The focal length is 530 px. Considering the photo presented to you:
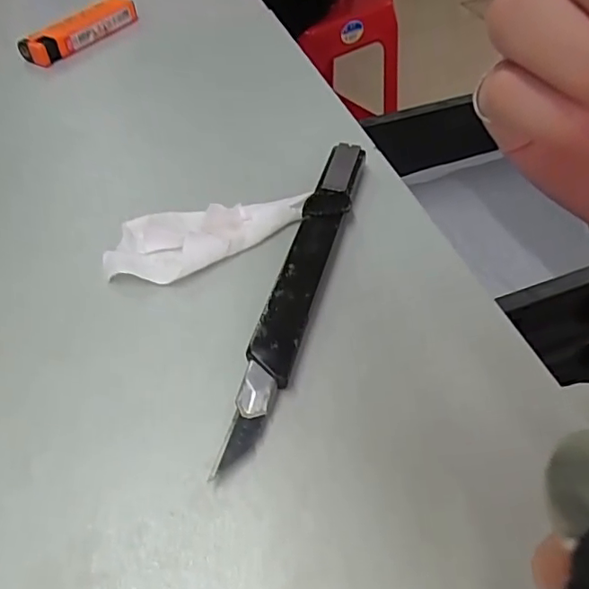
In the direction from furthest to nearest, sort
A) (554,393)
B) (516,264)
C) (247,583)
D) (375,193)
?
(516,264), (375,193), (554,393), (247,583)

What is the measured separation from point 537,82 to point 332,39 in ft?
3.265

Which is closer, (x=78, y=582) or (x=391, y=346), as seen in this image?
(x=78, y=582)

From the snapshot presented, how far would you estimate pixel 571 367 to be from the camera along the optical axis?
74.6cm

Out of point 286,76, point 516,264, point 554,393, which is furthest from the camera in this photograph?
point 516,264

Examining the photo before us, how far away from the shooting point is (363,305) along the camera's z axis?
0.181 meters

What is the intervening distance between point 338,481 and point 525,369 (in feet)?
0.230

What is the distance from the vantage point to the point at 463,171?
3.013 feet

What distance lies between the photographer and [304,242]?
0.195 m

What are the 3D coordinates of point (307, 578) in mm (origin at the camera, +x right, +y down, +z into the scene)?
(3, 71, 129)

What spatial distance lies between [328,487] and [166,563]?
1.81 inches

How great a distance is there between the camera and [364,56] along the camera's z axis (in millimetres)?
1117

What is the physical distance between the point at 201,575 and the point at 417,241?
0.142 meters

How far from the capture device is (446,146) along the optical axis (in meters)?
0.883

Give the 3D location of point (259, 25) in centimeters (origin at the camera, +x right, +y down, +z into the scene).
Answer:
(-2.3, -17.5, 35.2)

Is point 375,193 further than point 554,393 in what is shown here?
Yes

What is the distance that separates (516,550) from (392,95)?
1.338m

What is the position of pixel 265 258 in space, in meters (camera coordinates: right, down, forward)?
(-0.011, -0.014, 0.206)

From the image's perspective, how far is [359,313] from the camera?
0.179 meters

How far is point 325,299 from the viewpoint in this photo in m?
0.180

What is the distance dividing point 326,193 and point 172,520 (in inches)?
5.24

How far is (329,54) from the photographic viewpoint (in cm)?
106.4

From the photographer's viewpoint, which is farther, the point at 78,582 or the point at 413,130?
the point at 413,130
